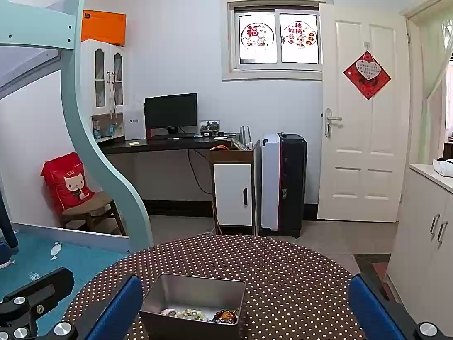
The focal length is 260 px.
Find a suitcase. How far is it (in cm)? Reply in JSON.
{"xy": [283, 151], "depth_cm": 178.0}
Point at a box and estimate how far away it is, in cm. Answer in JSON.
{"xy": [209, 296], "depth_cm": 39.1}
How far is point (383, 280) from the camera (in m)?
1.423
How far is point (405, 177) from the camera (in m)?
2.011
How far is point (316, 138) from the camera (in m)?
2.140
